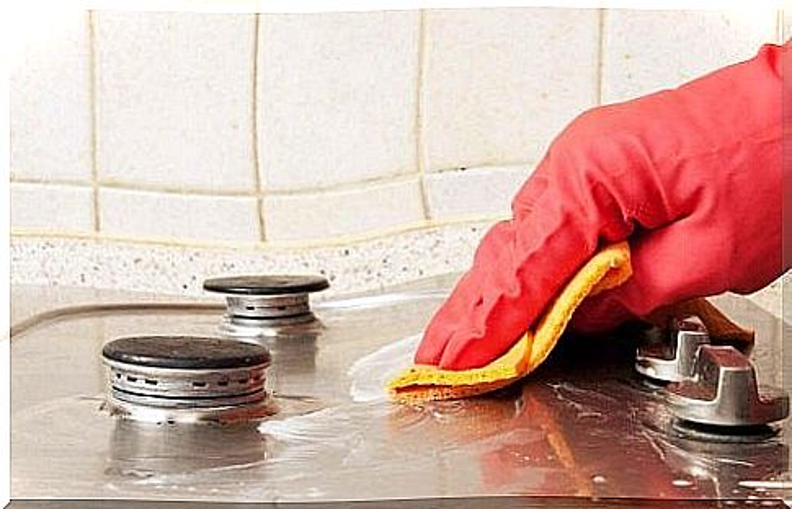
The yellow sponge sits 104.9 cm from the camera.
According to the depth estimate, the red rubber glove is 102.1 cm from the camera.
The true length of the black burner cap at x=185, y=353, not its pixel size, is 7.4 cm.
